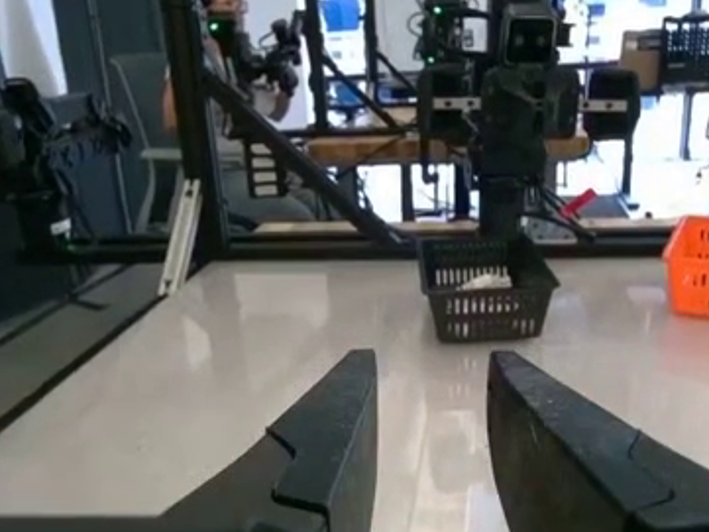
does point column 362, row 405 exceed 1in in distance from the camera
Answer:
Yes.
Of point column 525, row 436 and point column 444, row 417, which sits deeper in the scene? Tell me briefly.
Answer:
Farther: point column 444, row 417
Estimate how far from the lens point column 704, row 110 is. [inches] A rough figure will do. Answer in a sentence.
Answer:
The camera is 131in from point column 704, row 110.
